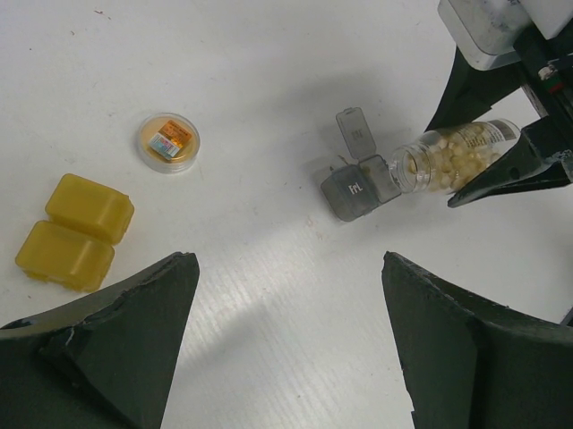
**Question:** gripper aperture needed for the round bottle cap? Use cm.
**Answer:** Close to 3.9 cm.

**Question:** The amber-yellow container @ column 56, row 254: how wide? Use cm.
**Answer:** I'd estimate 2.7 cm.

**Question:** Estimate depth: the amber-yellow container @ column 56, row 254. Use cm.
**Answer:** It's roughly 17.7 cm from the lens.

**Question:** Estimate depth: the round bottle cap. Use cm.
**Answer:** Depth: 22.8 cm.

